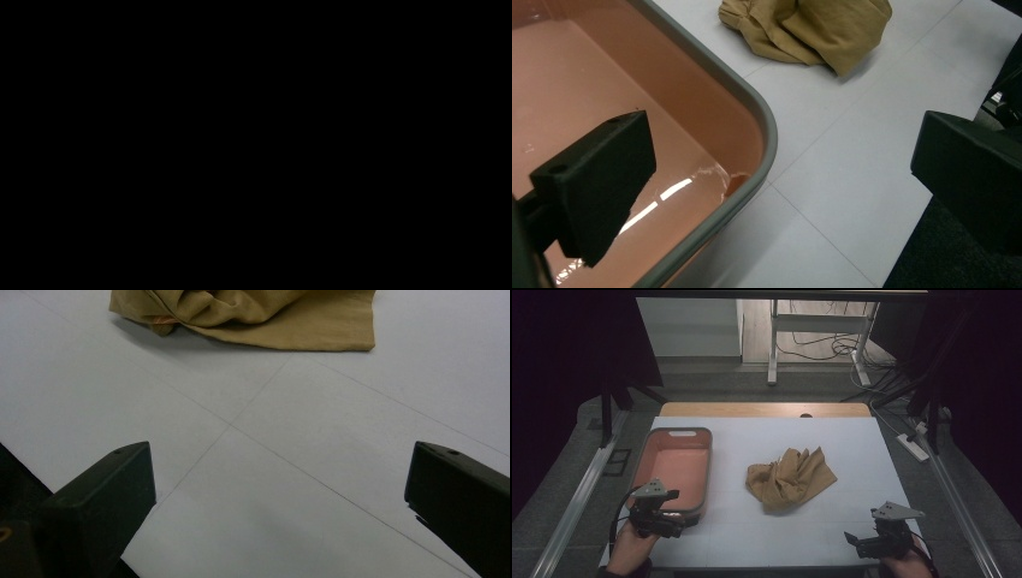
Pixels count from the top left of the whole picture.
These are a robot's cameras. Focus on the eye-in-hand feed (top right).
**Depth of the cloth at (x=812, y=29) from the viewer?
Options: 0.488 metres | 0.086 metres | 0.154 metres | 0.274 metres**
0.274 metres

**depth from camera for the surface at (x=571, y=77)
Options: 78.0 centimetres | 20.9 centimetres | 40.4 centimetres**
20.9 centimetres

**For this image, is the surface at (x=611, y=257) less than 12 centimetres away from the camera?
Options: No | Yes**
No

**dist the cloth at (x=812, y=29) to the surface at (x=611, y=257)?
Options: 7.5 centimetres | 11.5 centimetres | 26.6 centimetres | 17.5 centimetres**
26.6 centimetres

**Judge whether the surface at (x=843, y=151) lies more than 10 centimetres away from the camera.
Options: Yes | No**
Yes

